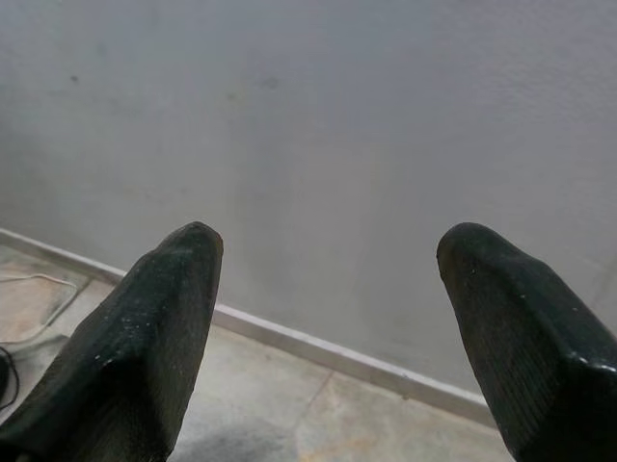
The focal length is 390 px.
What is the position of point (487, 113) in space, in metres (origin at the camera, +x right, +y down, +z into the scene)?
(0.213, -0.137, 0.463)

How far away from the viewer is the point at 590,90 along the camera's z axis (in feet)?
1.348

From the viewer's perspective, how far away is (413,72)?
0.468 meters

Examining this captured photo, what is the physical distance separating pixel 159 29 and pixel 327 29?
26.4cm

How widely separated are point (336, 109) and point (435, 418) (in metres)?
0.697

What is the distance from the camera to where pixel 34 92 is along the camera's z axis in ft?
2.672

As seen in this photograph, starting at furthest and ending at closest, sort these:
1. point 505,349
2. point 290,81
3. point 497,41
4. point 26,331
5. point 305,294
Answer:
point 26,331 > point 305,294 > point 290,81 > point 497,41 > point 505,349

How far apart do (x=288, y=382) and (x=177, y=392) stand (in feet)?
3.005

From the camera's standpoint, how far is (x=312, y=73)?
0.519m

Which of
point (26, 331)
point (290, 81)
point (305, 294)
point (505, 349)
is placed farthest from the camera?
point (26, 331)

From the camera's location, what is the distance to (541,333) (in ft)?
0.197

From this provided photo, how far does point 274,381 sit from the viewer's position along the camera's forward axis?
92.5 centimetres

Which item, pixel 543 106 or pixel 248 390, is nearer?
pixel 543 106

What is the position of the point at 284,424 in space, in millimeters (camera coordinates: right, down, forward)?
(-52, 433, 857)

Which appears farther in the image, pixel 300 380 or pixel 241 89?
pixel 300 380

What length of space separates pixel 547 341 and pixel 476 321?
0.022m

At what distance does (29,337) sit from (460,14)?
1242 millimetres

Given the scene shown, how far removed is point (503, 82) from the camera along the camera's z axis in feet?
1.435

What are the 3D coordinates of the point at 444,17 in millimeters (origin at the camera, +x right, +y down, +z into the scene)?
(148, -229, 422)

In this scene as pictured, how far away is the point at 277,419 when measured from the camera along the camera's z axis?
866mm

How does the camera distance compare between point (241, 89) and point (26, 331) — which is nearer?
point (241, 89)

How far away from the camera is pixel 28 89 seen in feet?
2.676

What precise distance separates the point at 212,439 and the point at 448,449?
0.499 meters
